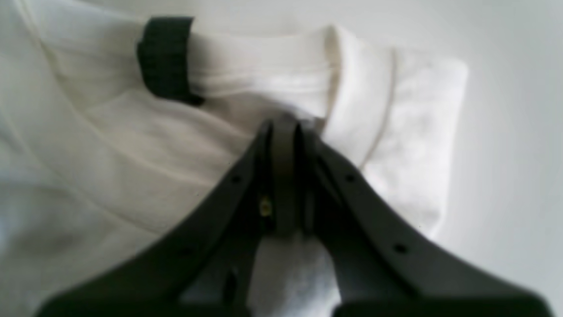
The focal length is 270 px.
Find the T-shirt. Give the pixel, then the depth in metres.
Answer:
(126, 137), 0.132 metres

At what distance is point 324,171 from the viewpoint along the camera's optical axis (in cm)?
9.0

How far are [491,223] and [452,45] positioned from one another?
92 mm

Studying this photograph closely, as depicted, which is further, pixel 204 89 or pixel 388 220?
pixel 204 89

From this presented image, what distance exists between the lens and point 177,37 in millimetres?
122

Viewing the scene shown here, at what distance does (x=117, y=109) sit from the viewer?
5.34 inches

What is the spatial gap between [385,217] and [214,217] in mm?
43

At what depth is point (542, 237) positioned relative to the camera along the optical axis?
0.380ft

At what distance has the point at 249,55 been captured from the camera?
0.13 metres

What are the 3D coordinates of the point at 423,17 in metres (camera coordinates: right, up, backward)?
(0.078, 0.078, -0.143)

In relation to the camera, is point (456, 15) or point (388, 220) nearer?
point (388, 220)

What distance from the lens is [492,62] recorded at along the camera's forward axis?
0.13 m

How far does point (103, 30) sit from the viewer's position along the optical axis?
136mm

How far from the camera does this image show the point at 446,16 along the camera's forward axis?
0.14 m

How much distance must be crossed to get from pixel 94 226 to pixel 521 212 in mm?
196

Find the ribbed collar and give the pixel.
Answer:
(357, 88)

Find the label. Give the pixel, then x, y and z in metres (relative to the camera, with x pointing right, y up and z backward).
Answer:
(168,59), at (-0.050, 0.044, -0.122)

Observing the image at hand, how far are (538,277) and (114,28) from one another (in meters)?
0.23

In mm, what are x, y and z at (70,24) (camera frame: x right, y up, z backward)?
(-105, 67, -137)

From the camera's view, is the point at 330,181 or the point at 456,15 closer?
the point at 330,181
